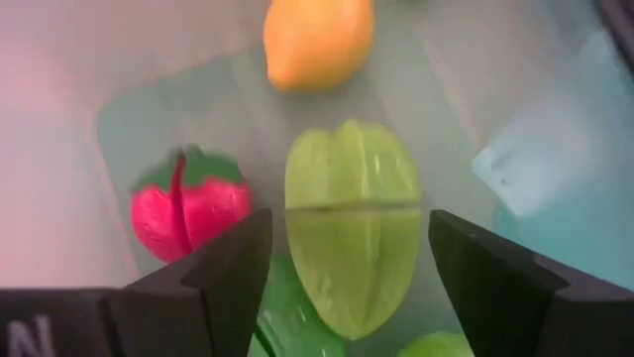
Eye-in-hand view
Which direction should the green star-shaped fruit at (353, 223) be nudged, left or right, to bring it sideways toward the red fruit at (188, 214) in the picture?
(A) left (B) right
A
If you push the red fruit at (188, 214) sideways from its left side, as seen from the camera, does it move away from the gripper or toward the gripper?
(A) away from the gripper (B) toward the gripper
B
